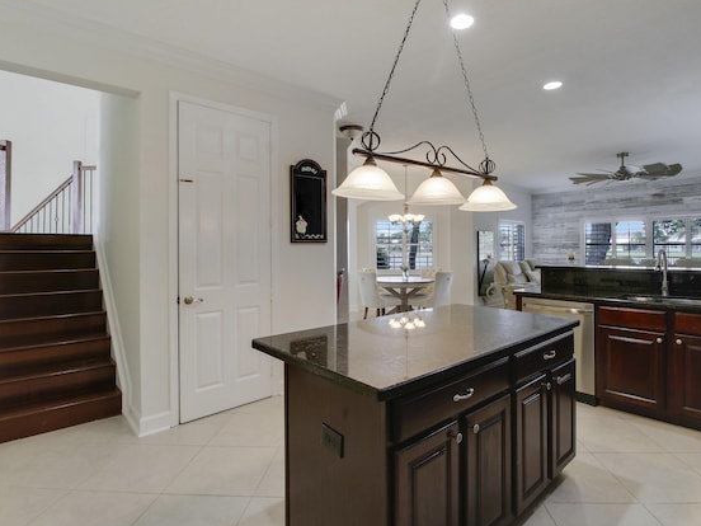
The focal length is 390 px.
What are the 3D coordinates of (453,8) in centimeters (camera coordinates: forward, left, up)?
(224, -60, 148)

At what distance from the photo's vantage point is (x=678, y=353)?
270 centimetres

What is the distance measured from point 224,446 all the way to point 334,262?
1797mm

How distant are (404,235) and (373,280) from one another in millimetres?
2219

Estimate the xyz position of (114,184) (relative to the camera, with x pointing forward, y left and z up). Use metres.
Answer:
(3.38, 1.99, 0.66)

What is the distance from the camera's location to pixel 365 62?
294 centimetres

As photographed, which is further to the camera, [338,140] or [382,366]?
[338,140]

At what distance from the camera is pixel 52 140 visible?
578cm

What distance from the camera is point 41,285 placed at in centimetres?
377

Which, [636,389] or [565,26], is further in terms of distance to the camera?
[636,389]

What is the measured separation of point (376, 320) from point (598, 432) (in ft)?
6.10

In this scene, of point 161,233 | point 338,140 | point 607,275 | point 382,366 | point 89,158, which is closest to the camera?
point 382,366

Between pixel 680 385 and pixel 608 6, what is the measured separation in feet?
8.34

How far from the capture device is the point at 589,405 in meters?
3.15

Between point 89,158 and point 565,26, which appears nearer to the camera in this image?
point 565,26

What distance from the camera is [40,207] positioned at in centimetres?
535

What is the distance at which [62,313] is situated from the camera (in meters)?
3.61

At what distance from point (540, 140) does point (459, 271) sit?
3.22 meters

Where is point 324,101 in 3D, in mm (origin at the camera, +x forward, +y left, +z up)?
(3547, 233, 1468)

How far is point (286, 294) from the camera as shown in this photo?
11.3 feet

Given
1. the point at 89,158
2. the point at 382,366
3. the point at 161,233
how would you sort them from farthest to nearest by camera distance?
the point at 89,158
the point at 161,233
the point at 382,366

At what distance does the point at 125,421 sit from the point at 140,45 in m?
2.66

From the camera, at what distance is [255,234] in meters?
3.23
